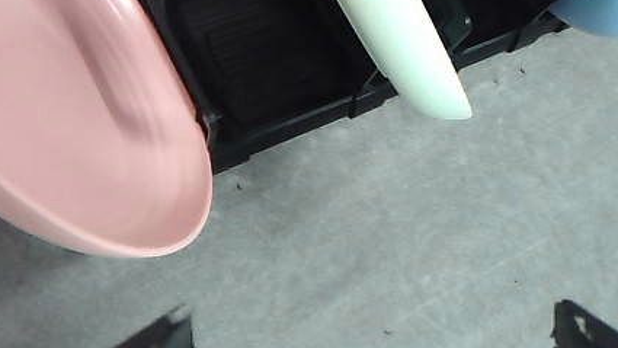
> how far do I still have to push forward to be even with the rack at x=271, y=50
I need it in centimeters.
29.9 centimeters.
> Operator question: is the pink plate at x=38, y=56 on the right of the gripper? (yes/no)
No.
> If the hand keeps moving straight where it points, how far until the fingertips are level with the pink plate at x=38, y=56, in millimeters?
199 millimeters.
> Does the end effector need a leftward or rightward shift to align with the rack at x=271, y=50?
Left.
